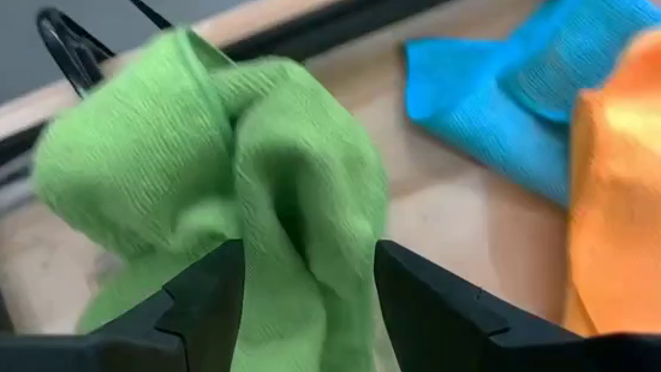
**With the camera held level facing south, which way from centre lies the blue towel located at (490, 90), west or east?**
West.

**Which half of the photo could be discarded by mistake without losing the part of the blue towel located at (490, 90), left or right?**
Left.

